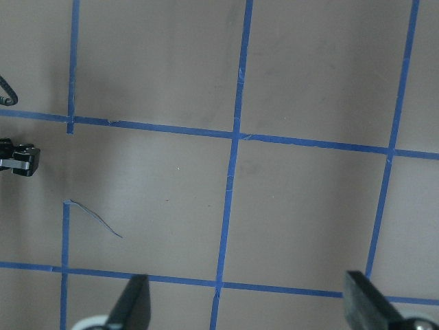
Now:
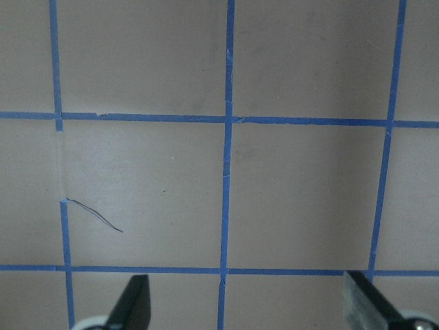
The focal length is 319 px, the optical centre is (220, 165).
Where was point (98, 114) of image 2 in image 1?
[109, 121]
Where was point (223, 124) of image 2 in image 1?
[230, 140]
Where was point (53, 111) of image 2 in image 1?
[65, 114]
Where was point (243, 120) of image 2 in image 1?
[249, 137]
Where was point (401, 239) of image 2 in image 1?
[395, 266]
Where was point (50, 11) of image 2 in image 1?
[72, 18]
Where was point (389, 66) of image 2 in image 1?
[394, 96]
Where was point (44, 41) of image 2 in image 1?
[64, 47]
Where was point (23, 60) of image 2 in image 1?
[42, 63]
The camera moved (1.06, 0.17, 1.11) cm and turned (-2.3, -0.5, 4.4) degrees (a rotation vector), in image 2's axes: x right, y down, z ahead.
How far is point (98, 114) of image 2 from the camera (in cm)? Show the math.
Match in image 1: (109, 121)
Lens distortion: small
Corrected for the turn = (109, 121) rotated by (2.3, 0.5, -4.4) degrees = (108, 117)
Shift in x = 108 - 98 = 10 px
Pixels from centre = 108 - 220 = -112 px
Depth = (focal length * move right - pixels from centre * move ahead) / shift = (319 * 1.06 - (-112) * 1.11) / 10 = (338.14 - (-124.32)) / 10 = 462.46 / 10 = 46.2 cm
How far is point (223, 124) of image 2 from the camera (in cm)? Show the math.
Match in image 1: (230, 140)
Lens distortion: small
Corrected for the turn = (230, 140) rotated by (2.3, 0.5, -4.4) degrees = (230, 126)
Shift in x = 230 - 223 = 7 px, too small to triangulate
Depth by eye ≈ 46.7 cm
